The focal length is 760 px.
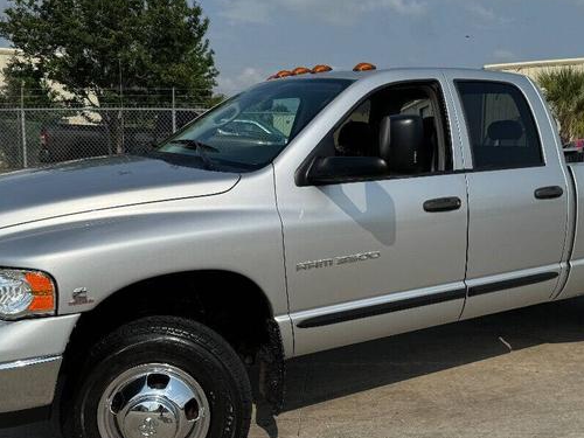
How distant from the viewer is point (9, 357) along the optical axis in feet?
9.92

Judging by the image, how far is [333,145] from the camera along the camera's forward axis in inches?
150

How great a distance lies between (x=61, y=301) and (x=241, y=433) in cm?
100

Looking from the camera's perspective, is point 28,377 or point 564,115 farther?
point 564,115

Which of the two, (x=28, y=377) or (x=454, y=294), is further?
(x=454, y=294)

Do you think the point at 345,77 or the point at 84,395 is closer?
the point at 84,395

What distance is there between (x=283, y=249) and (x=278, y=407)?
76cm

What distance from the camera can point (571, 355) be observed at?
5390mm

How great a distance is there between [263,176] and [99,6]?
1635cm

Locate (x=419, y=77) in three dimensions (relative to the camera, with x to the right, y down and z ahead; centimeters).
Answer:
(72, -79, 423)

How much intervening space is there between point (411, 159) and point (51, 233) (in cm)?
173

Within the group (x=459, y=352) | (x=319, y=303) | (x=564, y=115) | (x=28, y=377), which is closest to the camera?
(x=28, y=377)

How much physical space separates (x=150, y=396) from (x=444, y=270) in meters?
1.71

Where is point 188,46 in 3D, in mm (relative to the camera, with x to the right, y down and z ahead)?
(-2607, -4380, 19501)

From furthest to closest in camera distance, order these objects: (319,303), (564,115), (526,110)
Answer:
1. (564,115)
2. (526,110)
3. (319,303)

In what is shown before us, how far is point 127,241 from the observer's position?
3.19 m

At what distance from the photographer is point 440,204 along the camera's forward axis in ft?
13.1

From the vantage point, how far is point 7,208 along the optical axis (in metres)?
3.25

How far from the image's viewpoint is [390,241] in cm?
384

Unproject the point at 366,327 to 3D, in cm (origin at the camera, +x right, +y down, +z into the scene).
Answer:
(38, 56, 391)

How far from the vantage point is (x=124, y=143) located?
622 inches

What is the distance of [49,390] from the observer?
3.13 meters

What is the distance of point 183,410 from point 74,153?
46.1 ft
